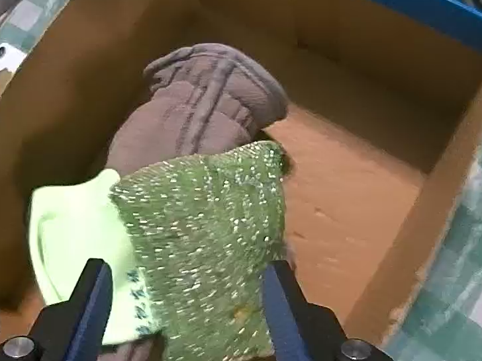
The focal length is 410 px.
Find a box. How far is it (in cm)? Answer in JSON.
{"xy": [391, 74], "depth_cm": 23.0}
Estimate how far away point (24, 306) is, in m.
0.299
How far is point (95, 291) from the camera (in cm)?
10.3
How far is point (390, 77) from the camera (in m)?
0.235
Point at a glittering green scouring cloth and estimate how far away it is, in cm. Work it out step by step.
Pixel: (203, 220)
Opposite edges: (146, 280), (283, 237)
Span in the image = √((283 − 146)² + (280 − 237)²) = 144 px
True span ≈ 6.9 cm
Depth = focal length × true span ÷ span in the image = 410 × 6.9 ÷ 144 = 19.6 cm
